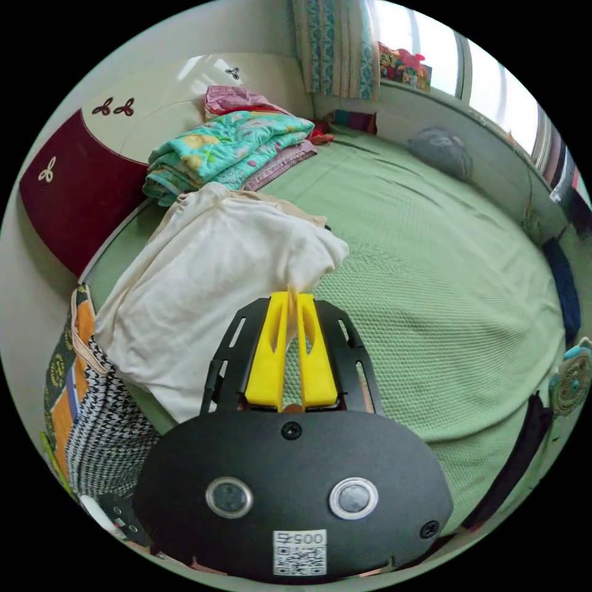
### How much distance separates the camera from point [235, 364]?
It's about 7.0 cm away.

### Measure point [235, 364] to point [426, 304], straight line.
Estimated: 34.6 cm.

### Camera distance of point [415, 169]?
About 54.8 cm.

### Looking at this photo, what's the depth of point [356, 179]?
That's 47.2 cm.

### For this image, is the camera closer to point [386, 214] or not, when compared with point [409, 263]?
No.

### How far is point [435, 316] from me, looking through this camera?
26.7 cm from the camera.

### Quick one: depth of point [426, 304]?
The depth is 27.7 cm.

